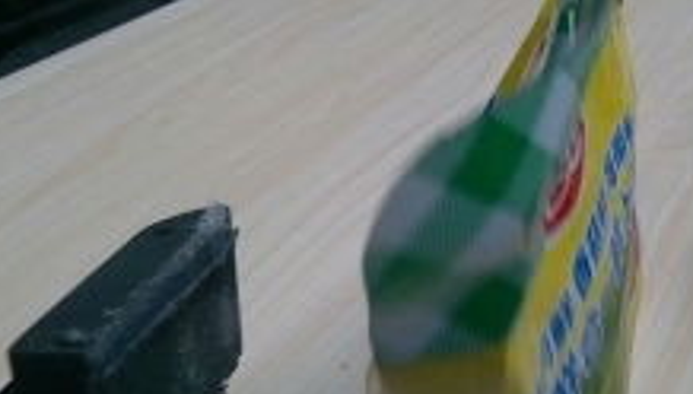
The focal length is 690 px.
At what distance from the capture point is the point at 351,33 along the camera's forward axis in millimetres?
481

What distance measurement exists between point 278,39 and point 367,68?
0.071 meters

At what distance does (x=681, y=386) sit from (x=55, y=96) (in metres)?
0.375

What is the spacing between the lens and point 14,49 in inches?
76.78

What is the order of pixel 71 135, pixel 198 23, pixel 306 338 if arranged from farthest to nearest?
1. pixel 198 23
2. pixel 71 135
3. pixel 306 338

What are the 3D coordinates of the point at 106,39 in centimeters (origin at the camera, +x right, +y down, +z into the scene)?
(-15.7, -10.5, 48.7)

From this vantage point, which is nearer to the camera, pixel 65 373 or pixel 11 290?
pixel 65 373

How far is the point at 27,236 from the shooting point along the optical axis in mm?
344

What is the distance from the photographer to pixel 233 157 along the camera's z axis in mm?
383

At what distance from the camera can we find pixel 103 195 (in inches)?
14.33

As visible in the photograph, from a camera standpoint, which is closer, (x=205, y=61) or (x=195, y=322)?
(x=195, y=322)

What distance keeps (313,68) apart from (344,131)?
7.2 centimetres

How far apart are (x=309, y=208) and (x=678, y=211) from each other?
18.6 centimetres

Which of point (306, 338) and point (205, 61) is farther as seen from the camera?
point (205, 61)

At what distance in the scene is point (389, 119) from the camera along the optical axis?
0.401 meters

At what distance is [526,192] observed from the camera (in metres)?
0.097

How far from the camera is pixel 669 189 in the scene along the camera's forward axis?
1.124 feet

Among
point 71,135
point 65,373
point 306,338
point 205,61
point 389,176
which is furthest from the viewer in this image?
point 205,61

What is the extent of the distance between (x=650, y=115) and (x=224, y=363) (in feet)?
1.193

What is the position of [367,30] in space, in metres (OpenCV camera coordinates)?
(0.016, -0.116, 0.483)

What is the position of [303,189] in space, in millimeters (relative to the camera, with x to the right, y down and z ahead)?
(-20, -4, 358)

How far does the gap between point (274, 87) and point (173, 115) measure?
0.062 m

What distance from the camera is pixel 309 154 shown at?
38.1cm
